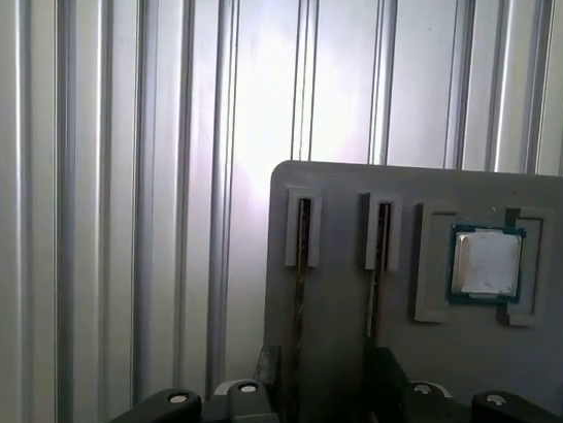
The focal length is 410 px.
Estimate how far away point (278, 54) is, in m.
0.200
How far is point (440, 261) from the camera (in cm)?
19.4
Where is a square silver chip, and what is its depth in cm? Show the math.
Pixel: (487, 254)
Opposite edges: (483, 297), (489, 229)
Size in pixels = √((489 - 483)² + (297 - 229)²) = 68 px
Physical size ≈ 3.2 cm
Depth = focal length · physical size / size in pixels = 410 · 3.2 / 68 = 19.3 cm
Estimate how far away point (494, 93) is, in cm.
20.5
